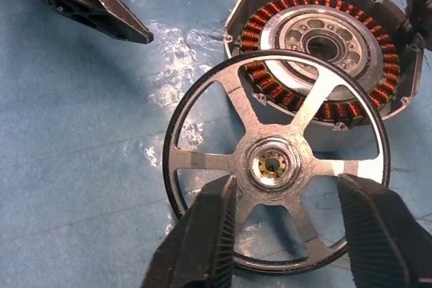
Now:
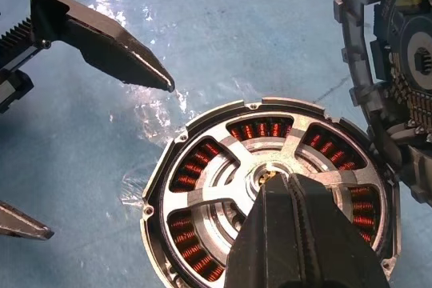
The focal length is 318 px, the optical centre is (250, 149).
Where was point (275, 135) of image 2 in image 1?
[327, 5]
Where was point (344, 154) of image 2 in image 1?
[381, 28]
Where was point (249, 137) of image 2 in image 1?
[306, 3]
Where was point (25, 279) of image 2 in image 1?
[113, 88]
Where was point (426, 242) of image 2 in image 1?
[427, 113]
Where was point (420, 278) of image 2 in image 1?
[418, 135]
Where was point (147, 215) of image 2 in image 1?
[227, 41]
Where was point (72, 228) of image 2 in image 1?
[147, 59]
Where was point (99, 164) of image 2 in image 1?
[167, 15]
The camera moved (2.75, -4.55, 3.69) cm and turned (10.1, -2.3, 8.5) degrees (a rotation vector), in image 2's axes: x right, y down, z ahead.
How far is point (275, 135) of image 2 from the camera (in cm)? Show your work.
In image 1: (327, 5)
Lens distortion: small
With the camera's turn undone = (327, 5) rotated by (-10.1, 2.3, -8.5) degrees = (318, 57)
Disparity in y = 57 - 135 = -78 px
Pixels from centre = 57 - 149 = -92 px
Depth = (focal length * move down - pixels from centre * move ahead) / disparity = (318 * (-4.55) - (-92) * 3.69) / (-78) = (-1446.9 - (-339.48)) / (-78) = -1107.42 / (-78) = 14.2 cm
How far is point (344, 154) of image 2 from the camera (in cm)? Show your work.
In image 1: (381, 28)
Lens distortion: small
With the camera's turn undone = (381, 28) rotated by (-10.1, 2.3, -8.5) degrees = (374, 69)
Disparity in y = 69 - 154 = -85 px
Pixels from centre = 69 - 149 = -80 px
Depth = (focal length * move down - pixels from centre * move ahead) / disparity = (318 * (-4.55) - (-80) * 3.69) / (-85) = (-1446.9 - (-295.2)) / (-85) = -1151.7 / (-85) = 13.5 cm
